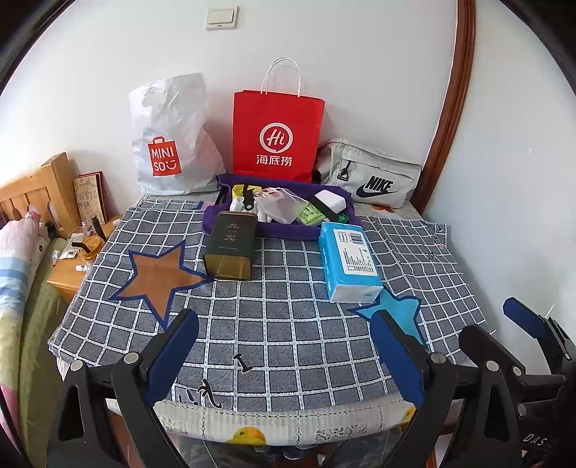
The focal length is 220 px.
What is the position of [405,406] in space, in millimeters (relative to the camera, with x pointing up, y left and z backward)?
(-242, -187, -242)

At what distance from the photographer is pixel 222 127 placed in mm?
582

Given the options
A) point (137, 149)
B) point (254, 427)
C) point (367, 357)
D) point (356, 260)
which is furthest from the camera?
point (137, 149)

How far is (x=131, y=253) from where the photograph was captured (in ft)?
1.24

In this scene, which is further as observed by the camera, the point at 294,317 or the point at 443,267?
the point at 443,267

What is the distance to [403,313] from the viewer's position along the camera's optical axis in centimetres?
36.2

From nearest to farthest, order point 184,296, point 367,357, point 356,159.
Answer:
1. point 367,357
2. point 184,296
3. point 356,159

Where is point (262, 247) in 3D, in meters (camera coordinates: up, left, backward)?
(0.006, 0.044, -0.451)

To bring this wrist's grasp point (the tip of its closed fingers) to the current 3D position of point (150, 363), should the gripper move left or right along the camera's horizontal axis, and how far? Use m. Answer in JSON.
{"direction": "left", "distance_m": 0.050}

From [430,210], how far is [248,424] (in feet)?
3.02

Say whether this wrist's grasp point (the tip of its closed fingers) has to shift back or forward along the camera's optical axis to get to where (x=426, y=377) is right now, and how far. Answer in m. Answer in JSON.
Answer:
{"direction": "back", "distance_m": 0.073}

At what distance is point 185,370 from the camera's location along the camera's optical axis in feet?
0.83

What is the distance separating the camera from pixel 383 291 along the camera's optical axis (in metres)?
0.41

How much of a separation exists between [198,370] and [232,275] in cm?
17.3

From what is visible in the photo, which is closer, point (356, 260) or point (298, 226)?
point (356, 260)

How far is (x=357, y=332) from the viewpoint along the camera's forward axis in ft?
1.09

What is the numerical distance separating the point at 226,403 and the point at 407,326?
0.33 m

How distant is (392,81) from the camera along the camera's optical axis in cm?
50.2

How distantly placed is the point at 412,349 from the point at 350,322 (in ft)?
0.94

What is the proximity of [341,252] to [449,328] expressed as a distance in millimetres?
291

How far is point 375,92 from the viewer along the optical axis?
534mm

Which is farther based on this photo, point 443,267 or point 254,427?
point 443,267

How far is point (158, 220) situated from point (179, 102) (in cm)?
28.3

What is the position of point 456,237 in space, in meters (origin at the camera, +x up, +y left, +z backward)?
(0.045, -0.614, -0.617)

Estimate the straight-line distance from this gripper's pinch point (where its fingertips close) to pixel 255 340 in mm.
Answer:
206

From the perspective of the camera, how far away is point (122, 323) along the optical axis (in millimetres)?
276

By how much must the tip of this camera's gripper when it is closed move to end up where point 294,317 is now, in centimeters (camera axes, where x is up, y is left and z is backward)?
(-7.3, -1.6, -21.5)
